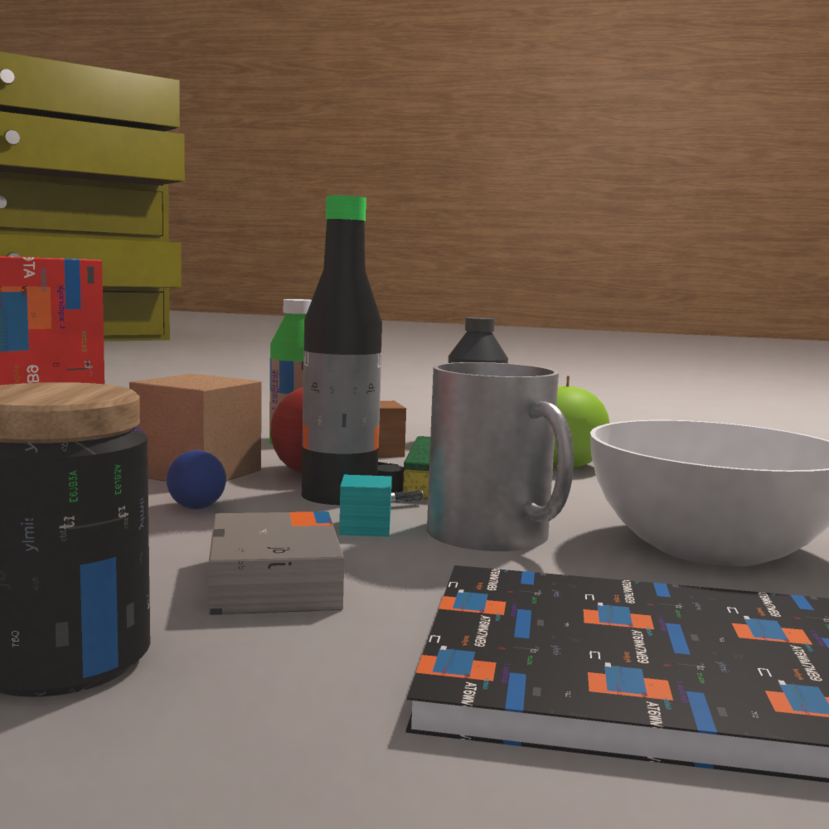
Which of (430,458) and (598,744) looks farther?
(430,458)

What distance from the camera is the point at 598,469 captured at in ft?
1.893

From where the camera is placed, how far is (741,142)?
274.5 cm

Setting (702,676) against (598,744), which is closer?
(598,744)

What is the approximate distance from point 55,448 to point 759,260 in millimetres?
2784

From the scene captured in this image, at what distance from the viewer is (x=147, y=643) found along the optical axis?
15.62 inches

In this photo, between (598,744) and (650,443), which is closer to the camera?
(598,744)

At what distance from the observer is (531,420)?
566 millimetres

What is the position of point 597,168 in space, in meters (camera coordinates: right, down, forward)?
(0.587, -0.790, 2.827)

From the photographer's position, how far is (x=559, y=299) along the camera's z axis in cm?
291.1

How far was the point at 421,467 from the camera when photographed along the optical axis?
2.266ft

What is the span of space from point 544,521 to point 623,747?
234mm

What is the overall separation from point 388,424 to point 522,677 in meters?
0.491

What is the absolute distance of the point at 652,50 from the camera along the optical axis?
108.11 inches

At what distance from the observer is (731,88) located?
8.942 ft

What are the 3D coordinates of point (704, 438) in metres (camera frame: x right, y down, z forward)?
(0.219, 0.018, 0.664)

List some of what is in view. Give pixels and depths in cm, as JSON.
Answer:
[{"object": "ball", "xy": [196, 479], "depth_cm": 62.5}, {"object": "box", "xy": [201, 421], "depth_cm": 69.7}]

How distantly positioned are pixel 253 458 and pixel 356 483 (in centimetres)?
19.0
